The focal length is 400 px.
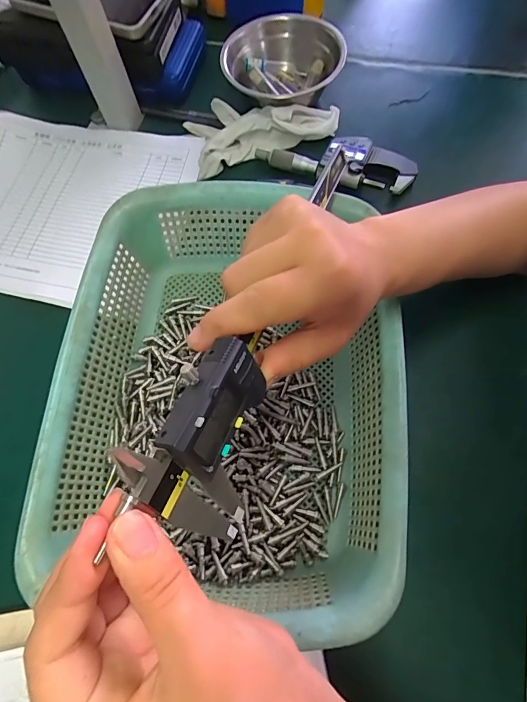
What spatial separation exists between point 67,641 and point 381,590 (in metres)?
0.158

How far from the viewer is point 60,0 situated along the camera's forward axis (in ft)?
1.073

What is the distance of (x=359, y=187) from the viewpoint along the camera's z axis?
39.3cm

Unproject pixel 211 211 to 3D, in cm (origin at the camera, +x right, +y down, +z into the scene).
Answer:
(-4.2, -11.2, 31.9)

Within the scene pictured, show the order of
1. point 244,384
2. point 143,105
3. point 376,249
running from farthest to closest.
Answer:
point 143,105 > point 376,249 > point 244,384

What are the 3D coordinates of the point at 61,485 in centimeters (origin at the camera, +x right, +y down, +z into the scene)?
(-12.9, 8.6, 25.3)

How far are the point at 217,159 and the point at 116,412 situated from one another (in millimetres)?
274

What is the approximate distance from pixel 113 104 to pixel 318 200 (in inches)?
11.23

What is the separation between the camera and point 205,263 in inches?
14.26

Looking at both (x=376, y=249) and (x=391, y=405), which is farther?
(x=391, y=405)

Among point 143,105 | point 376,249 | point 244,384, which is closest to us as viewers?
point 244,384

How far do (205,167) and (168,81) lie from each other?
0.369ft

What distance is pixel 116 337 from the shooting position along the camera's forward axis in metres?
0.311

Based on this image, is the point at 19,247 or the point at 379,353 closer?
the point at 379,353

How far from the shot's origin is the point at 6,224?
411 mm

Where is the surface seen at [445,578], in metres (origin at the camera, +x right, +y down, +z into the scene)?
(0.128, 0.160, 0.278)

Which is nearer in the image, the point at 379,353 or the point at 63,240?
the point at 379,353

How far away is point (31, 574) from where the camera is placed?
0.733 ft

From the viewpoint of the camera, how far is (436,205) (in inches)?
11.00

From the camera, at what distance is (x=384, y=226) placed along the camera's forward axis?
240mm

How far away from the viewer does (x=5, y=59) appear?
1.460 ft

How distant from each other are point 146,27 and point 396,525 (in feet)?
1.572

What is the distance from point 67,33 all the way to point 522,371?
1.602 ft
